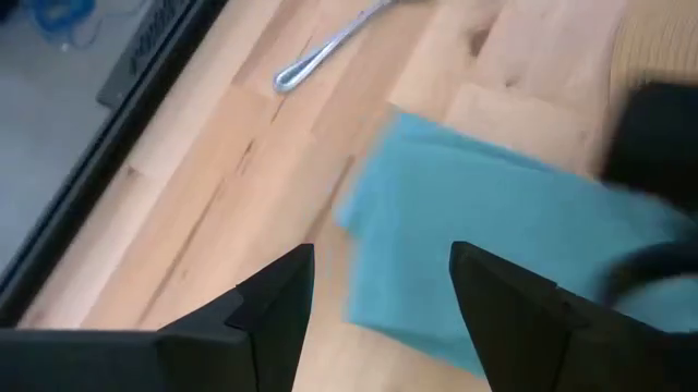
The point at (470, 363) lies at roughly 20.8 centimetres from the camera.
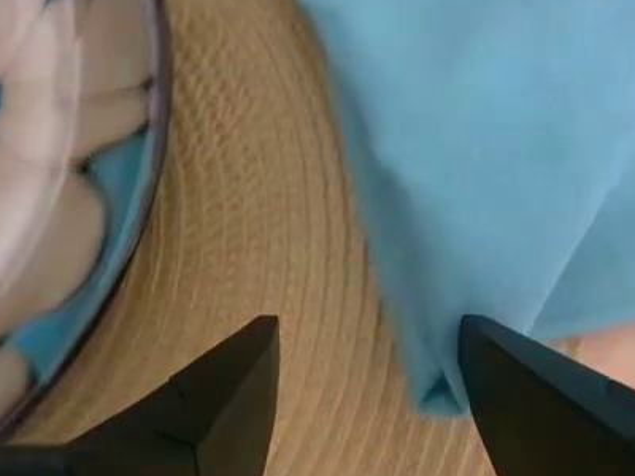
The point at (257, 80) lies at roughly 14.4 centimetres from the camera.
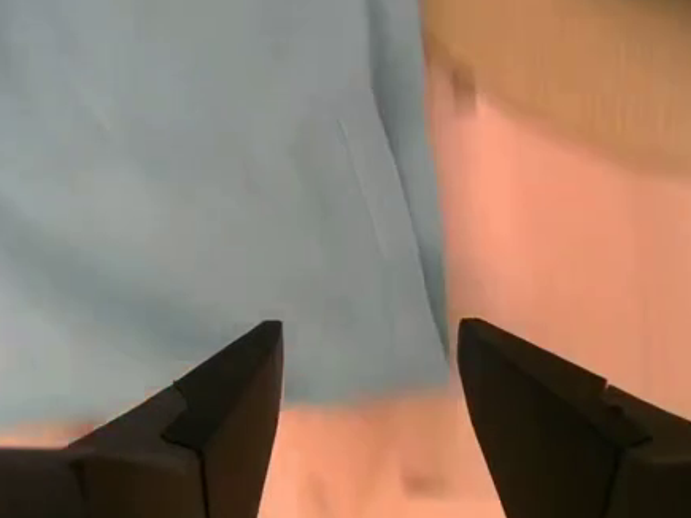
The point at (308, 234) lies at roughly 22.4 centimetres from the camera.
